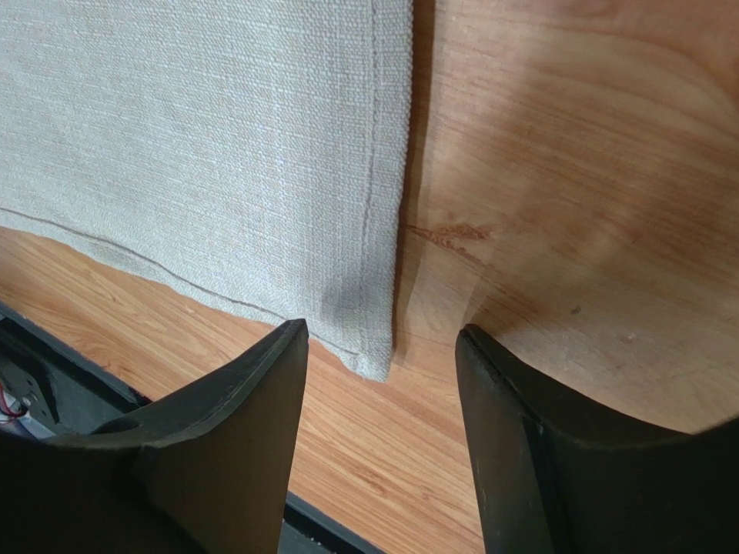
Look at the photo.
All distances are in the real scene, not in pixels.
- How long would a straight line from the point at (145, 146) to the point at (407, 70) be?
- 10.3 cm
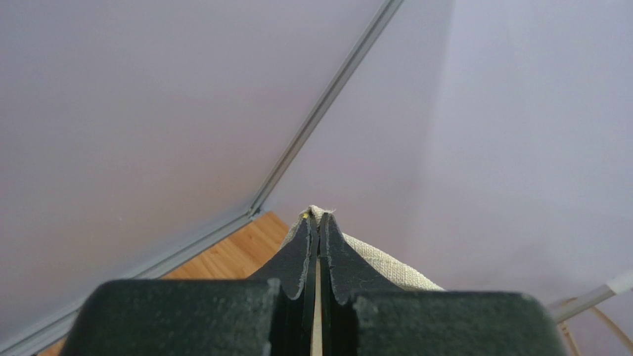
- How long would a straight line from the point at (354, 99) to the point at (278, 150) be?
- 24.2 cm
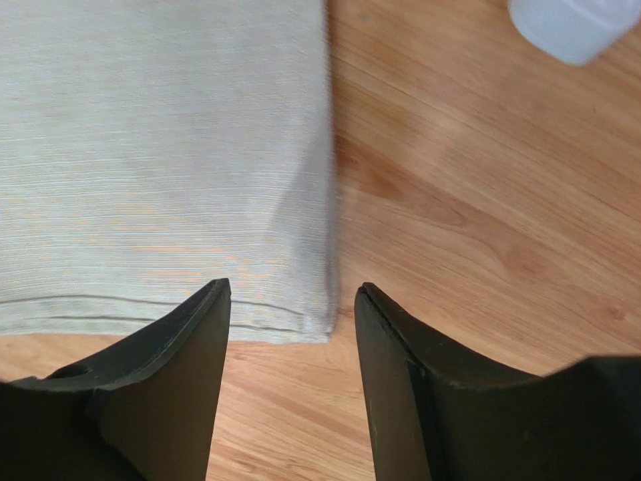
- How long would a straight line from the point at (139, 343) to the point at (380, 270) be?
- 12.1 cm
